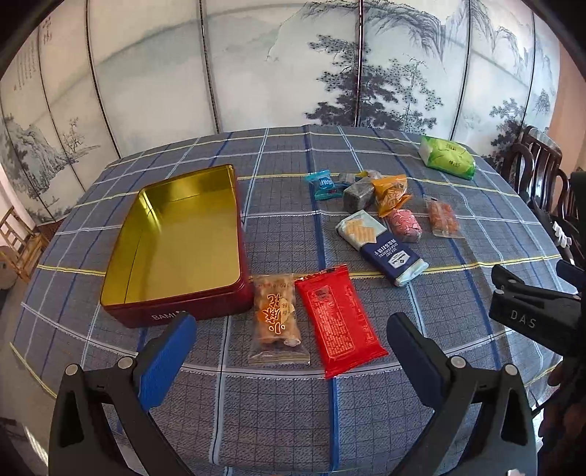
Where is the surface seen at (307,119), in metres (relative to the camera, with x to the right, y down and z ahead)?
(0.054, -0.453, 0.699)

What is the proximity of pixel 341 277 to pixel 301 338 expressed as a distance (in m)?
0.080

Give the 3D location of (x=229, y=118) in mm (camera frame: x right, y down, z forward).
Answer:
(-222, -465, 686)

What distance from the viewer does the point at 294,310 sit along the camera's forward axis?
0.700 ft

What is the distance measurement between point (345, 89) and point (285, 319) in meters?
0.746

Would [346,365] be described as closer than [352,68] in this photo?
Yes

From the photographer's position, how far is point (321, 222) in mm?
311

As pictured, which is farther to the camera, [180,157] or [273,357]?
[180,157]

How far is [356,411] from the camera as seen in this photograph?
0.519ft

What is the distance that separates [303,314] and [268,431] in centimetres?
12.6

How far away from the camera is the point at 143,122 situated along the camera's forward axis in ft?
2.093

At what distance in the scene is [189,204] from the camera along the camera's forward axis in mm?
358

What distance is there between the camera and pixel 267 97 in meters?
0.634

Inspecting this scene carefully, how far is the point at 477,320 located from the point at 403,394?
0.139 metres

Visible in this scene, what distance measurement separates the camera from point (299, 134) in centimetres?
54.2

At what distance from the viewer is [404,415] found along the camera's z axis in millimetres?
148

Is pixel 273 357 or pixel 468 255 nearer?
pixel 273 357

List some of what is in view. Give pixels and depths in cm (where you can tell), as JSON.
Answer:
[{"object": "red packet", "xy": [338, 320], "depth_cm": 20.8}, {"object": "bench", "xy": [23, 244]}, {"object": "clear cookie bag", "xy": [277, 318]}, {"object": "tin", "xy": [175, 238], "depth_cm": 30.6}]
